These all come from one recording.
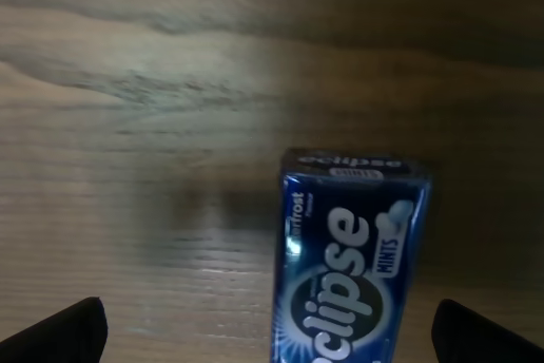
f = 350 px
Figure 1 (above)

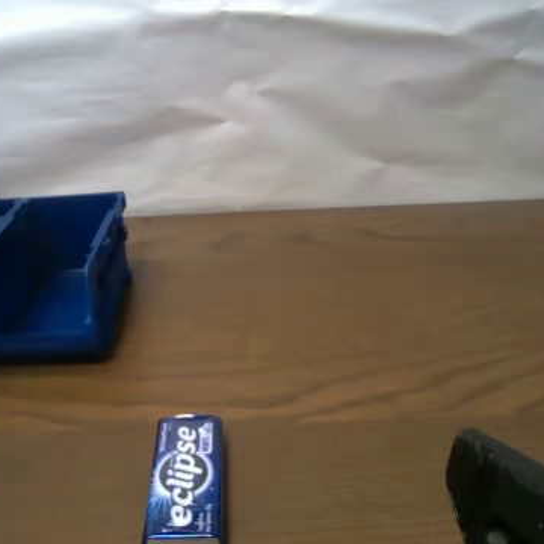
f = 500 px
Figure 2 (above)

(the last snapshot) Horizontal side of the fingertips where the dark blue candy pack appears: left
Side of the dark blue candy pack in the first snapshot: right.
